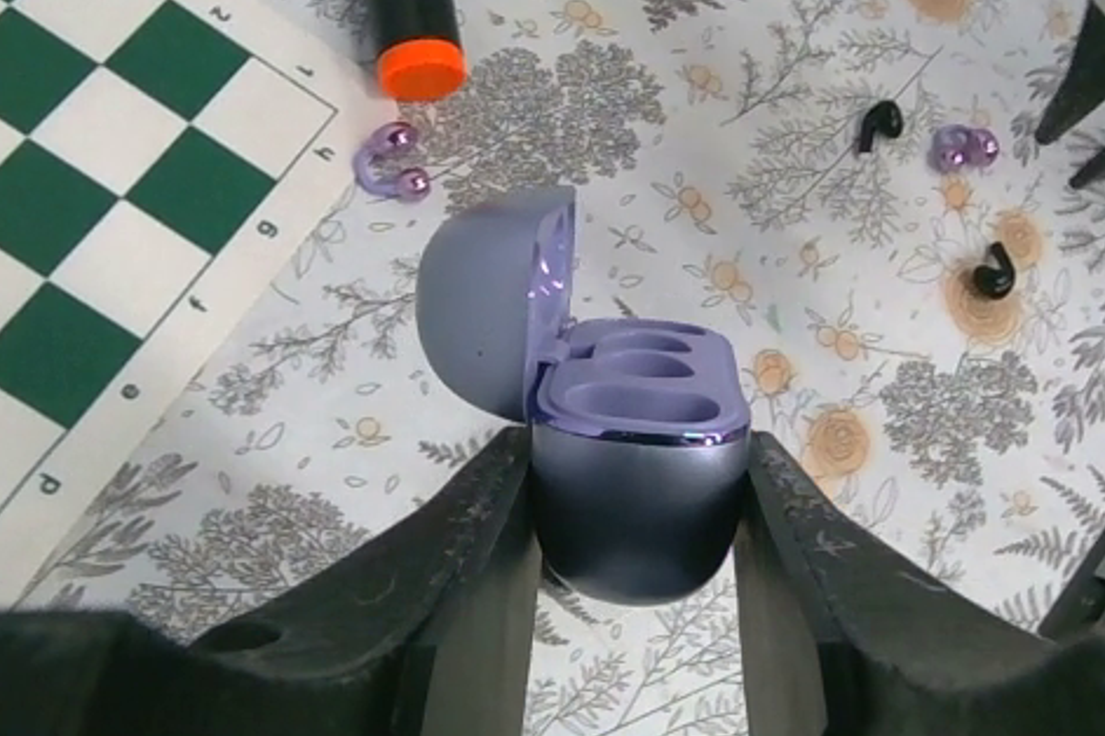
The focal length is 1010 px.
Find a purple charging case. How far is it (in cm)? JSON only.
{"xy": [620, 387], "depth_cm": 12.5}
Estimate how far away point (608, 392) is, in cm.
12.4
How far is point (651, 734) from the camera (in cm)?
35.4
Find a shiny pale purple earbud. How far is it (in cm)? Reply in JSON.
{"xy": [392, 141], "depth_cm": 38.0}
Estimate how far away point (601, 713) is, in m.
0.351
